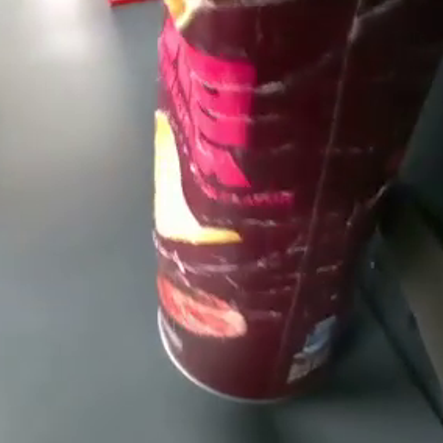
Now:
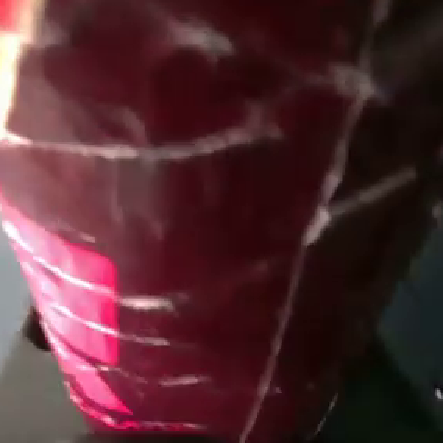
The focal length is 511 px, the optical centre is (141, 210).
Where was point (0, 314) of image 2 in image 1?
[73, 244]
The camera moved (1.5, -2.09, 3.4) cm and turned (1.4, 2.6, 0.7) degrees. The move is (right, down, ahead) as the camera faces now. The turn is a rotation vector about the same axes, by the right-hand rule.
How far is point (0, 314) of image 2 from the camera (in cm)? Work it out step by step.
In image 1: (73, 244)
Lens distortion: small
With the camera's turn undone = (73, 244) rotated by (-1.4, -2.6, -0.7) degrees = (50, 258)
Parallax in y = 258 − 314 = -56 px
Pixels from centre = 258 − 210 = 48 px
Depth = (focal length × move down − pixels from centre × move ahead) ÷ parallax = (511 × (-2.09) − 48 × 3.4) ÷ (-56) = (-1067.99 − 163.2) ÷ (-56) = -1231.19 ÷ (-56) = 22.0 cm
